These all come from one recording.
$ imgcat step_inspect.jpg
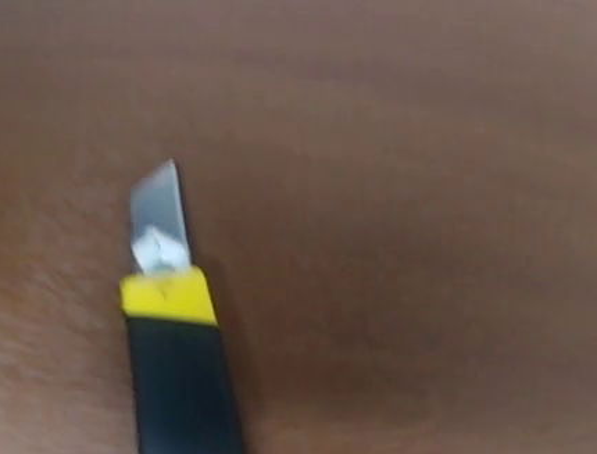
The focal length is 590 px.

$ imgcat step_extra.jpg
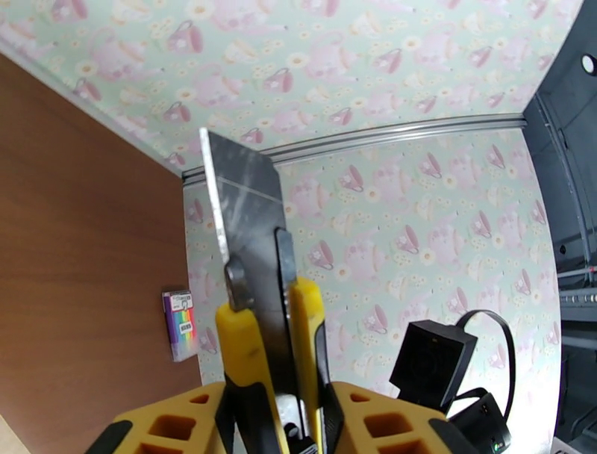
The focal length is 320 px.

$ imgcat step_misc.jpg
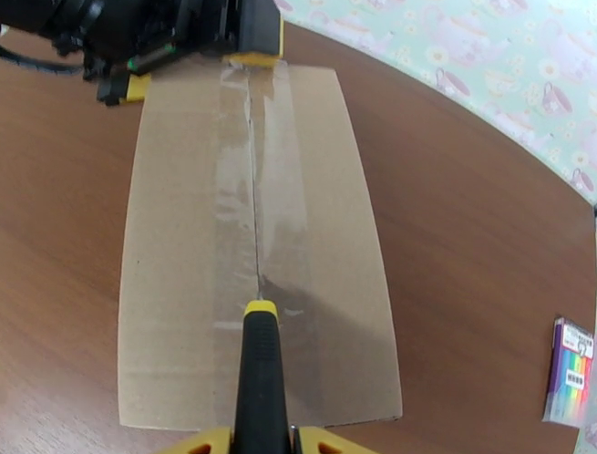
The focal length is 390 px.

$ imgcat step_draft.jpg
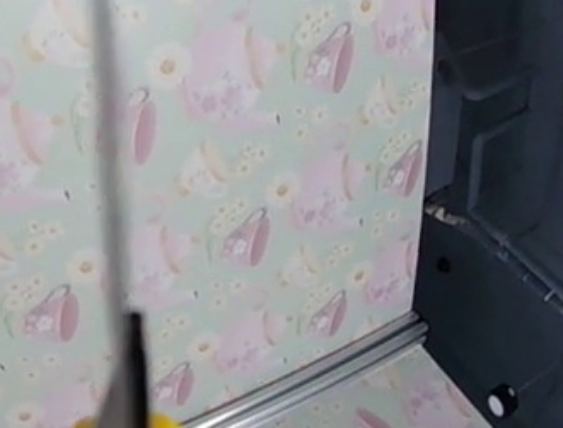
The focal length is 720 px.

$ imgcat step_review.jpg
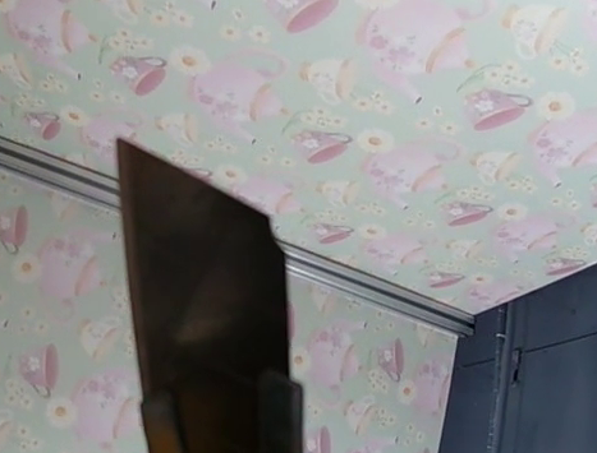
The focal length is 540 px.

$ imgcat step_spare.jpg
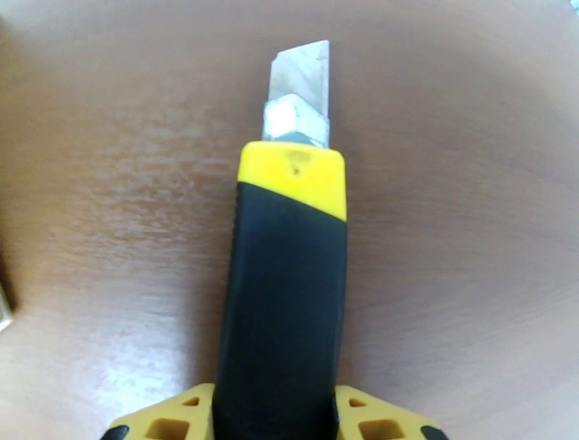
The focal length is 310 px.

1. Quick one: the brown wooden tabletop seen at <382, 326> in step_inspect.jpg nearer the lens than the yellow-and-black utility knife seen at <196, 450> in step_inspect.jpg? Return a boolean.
False
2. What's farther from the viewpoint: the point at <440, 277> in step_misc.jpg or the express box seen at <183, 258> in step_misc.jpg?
The point at <440, 277> in step_misc.jpg, it's more distant.
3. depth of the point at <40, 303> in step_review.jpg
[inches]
Around 24.9 inches.
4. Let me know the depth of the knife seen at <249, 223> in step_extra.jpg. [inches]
Its depth is about 3.1 inches.
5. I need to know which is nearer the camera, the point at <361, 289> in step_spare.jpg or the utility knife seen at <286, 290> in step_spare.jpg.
Looks like the utility knife seen at <286, 290> in step_spare.jpg.
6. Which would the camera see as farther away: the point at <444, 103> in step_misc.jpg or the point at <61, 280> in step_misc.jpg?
The point at <444, 103> in step_misc.jpg is deeper.
